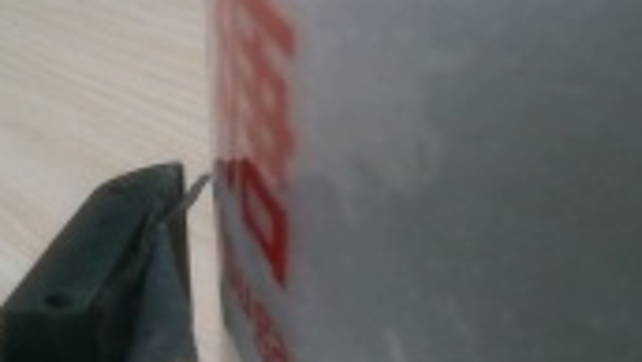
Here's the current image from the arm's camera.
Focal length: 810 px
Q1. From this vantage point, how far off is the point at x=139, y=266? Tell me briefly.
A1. The z-distance from the camera to the point at x=139, y=266 is 3 inches.

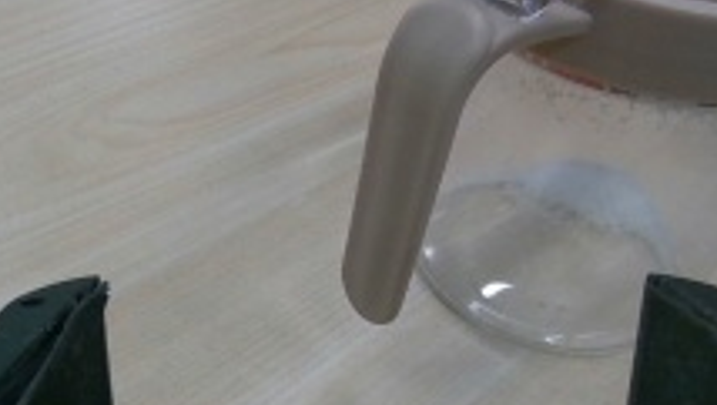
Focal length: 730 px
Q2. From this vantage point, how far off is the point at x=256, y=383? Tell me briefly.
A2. The z-distance from the camera to the point at x=256, y=383 is 7 inches.

